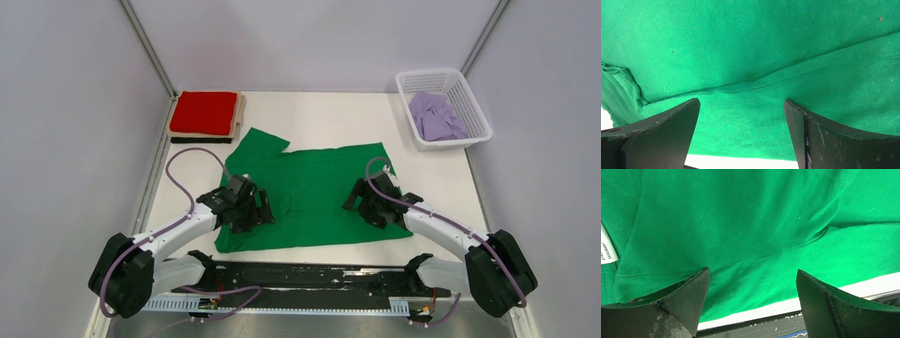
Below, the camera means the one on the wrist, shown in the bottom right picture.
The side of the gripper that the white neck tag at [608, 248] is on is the left.
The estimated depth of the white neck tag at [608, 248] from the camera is 10.6 centimeters.
